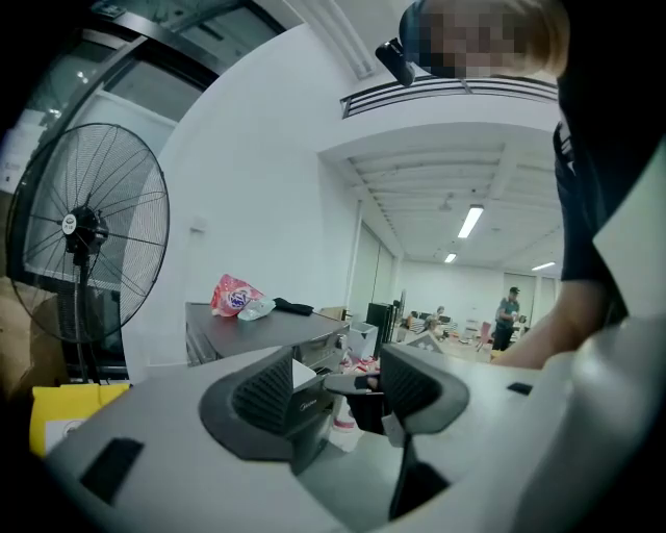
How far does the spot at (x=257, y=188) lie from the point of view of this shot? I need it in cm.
Around 108.5 cm.
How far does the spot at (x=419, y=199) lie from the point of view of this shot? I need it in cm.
Around 242.5 cm.
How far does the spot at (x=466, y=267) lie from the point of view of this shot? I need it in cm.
Around 450.8 cm.
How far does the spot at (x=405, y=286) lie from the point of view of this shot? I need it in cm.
Around 503.9 cm.
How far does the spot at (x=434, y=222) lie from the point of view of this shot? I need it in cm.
Around 298.9 cm.
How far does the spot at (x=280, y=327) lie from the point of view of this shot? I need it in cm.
Around 55.7 cm.
